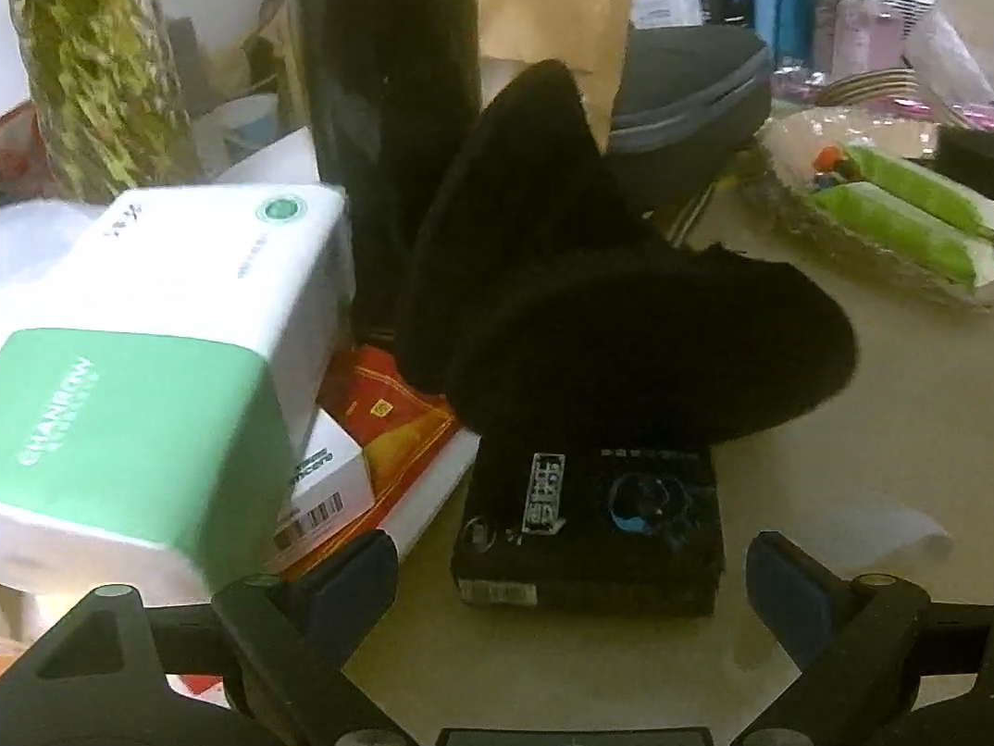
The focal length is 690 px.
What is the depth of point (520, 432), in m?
0.203
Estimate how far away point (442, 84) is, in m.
0.217
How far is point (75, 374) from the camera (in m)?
0.138
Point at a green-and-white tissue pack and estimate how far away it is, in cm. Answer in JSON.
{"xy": [144, 361], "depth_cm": 14.4}
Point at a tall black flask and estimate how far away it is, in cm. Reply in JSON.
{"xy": [385, 46], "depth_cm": 20.0}
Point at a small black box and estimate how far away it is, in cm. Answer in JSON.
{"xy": [589, 537], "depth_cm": 18.5}
